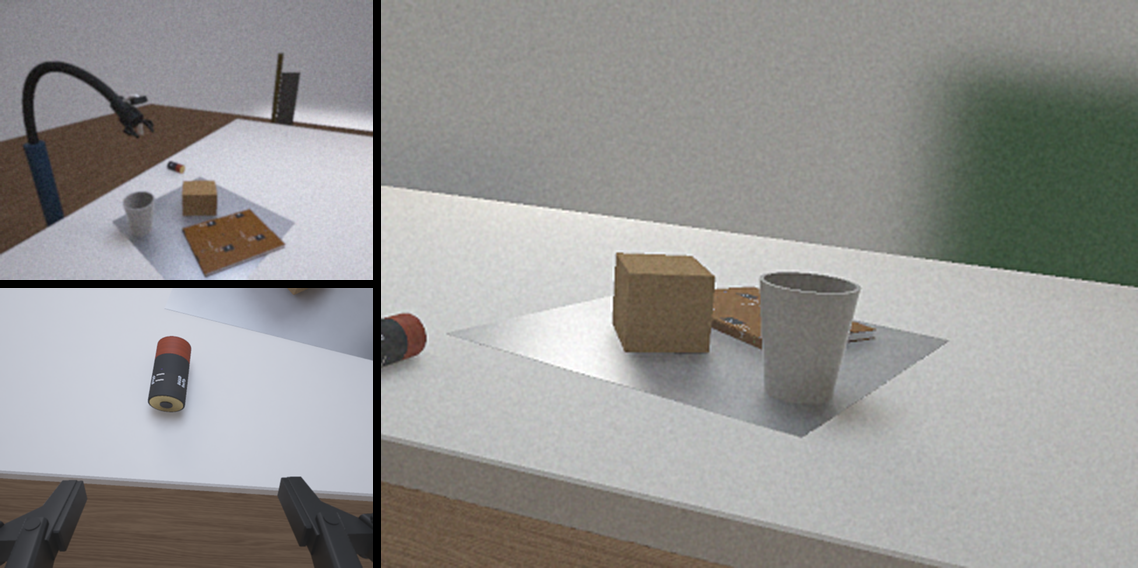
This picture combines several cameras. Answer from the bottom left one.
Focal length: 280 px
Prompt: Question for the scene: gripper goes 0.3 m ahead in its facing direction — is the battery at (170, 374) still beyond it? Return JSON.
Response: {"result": false}

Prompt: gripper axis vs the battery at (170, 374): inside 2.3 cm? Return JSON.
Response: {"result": true}

